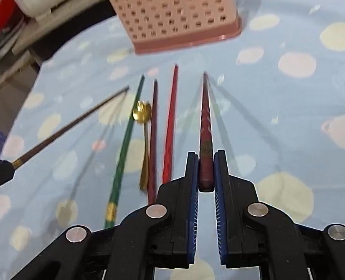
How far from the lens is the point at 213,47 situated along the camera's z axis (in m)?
0.355

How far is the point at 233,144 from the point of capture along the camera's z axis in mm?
246

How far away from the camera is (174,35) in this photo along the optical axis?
0.376 metres

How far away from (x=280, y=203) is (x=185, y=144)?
11.5 centimetres

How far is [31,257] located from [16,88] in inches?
29.03

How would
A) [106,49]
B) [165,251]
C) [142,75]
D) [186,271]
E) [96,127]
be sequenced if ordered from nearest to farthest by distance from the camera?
[165,251] → [186,271] → [96,127] → [142,75] → [106,49]

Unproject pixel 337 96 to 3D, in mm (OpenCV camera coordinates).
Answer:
(169, -39, 224)

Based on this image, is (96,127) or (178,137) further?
(96,127)

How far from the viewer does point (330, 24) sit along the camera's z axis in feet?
0.925

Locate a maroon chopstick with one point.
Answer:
[205, 121]

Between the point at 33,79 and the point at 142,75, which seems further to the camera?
the point at 33,79

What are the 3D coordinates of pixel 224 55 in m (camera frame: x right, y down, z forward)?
(0.071, -0.115, 0.334)

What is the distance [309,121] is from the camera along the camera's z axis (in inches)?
8.81

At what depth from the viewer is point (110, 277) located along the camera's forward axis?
0.056 metres

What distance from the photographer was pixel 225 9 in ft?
1.069

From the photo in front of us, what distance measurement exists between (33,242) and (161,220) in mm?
275

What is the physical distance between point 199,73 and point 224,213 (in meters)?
0.275

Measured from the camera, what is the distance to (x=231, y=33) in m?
0.355
